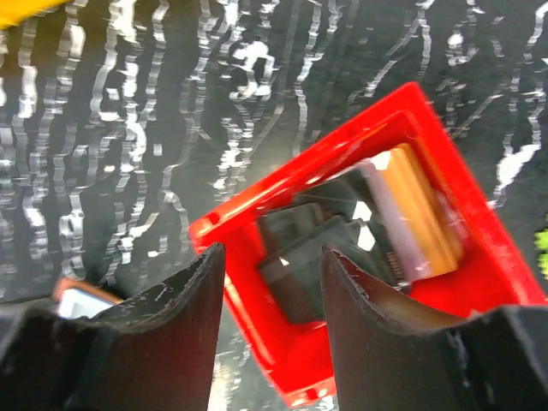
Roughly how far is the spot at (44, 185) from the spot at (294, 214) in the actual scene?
28.3 cm.

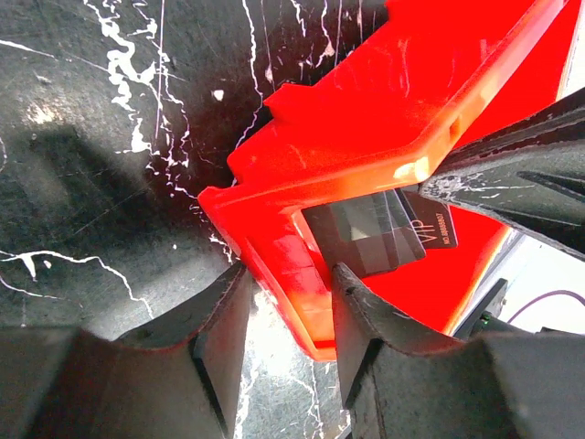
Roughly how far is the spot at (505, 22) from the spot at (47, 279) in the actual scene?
19.4 cm.

